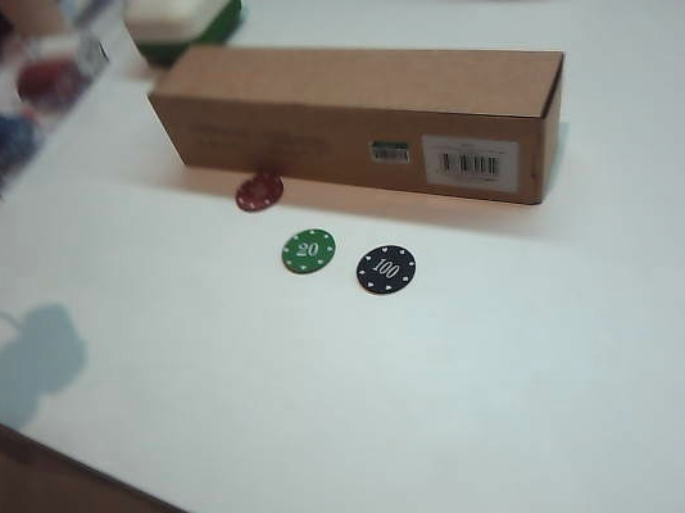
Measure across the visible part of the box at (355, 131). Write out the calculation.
Real size: about 9.1 cm
Edge pixels: (354, 183), (357, 49)
Size in pixels = sqrt((357 - 354)^2 + (183 - 49)^2) = 134 px
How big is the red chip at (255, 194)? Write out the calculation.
Real size: about 3.8 cm
Edge pixels: (238, 205), (279, 180)
Size in pixels = sqrt((279 - 238)^2 + (205 - 180)^2) = 48 px
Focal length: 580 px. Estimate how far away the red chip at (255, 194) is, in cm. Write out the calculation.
Distance = focal length * real size / size in pixels = 580 * 3.8 / 48 = 45.9 cm
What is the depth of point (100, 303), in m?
0.43
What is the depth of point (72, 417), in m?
0.38
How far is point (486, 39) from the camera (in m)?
0.49
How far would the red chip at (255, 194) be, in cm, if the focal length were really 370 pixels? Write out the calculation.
Distance = focal length * real size / size in pixels = 370 * 3.8 / 48 = 29.3 cm
